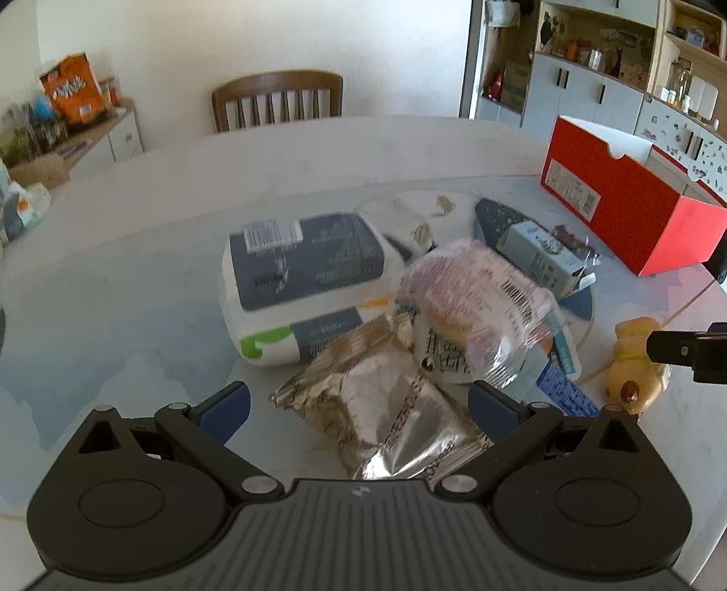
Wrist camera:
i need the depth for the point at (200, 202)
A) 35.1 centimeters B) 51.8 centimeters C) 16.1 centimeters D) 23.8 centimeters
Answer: A)
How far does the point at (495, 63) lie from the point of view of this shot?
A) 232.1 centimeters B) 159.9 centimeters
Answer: A)
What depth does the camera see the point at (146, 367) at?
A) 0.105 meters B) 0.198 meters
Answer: B)
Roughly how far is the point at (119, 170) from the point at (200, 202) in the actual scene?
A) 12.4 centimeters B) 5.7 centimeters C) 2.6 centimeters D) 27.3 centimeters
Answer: D)
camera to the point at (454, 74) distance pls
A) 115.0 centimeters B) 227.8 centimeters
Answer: A)
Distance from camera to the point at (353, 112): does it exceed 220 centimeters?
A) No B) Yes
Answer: A)
